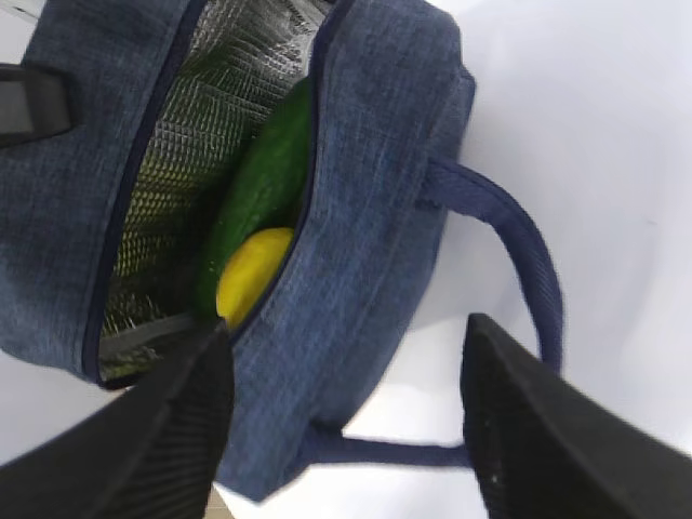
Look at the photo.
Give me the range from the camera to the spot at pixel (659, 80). 302 millimeters
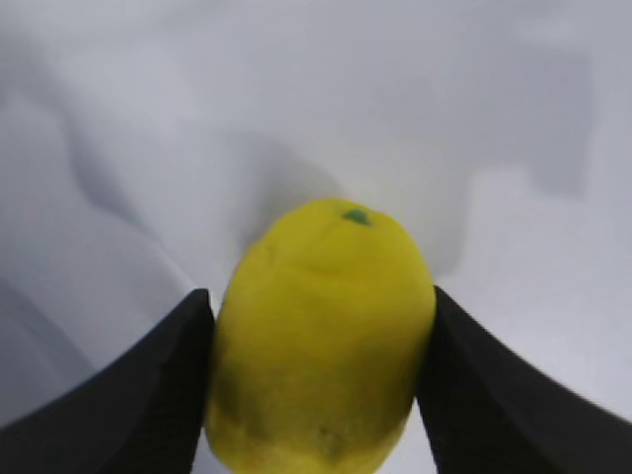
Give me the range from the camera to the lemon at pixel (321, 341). 92 millimeters
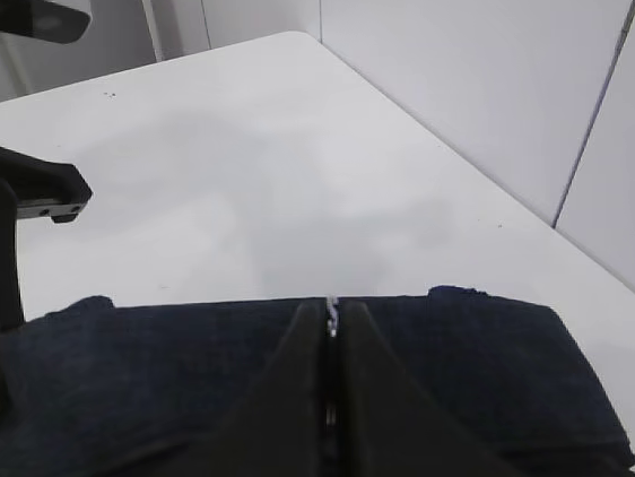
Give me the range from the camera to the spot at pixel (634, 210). 397 millimeters
